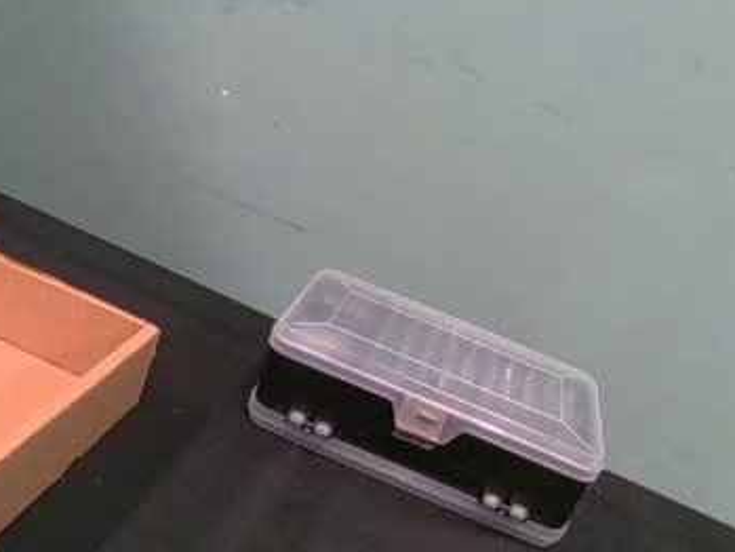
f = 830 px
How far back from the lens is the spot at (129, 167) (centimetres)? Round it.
The spot at (129, 167) sits about 78 centimetres away.
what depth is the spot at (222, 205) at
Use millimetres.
Depth: 764 millimetres.
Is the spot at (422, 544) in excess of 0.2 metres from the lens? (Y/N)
Y.
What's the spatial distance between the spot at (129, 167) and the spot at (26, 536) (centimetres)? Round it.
It comes to 55 centimetres.
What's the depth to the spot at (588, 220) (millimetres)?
That's 678 millimetres.
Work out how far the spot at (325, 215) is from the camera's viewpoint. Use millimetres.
I'd say 738 millimetres.
